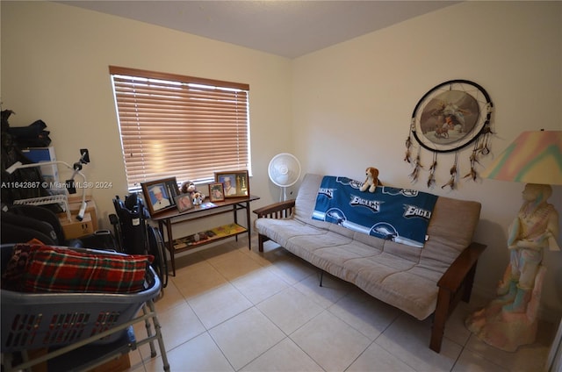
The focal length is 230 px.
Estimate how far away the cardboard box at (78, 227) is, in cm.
175.1
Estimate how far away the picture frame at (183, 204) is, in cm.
233.4
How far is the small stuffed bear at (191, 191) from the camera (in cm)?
253.3
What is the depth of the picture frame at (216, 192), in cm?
268.0
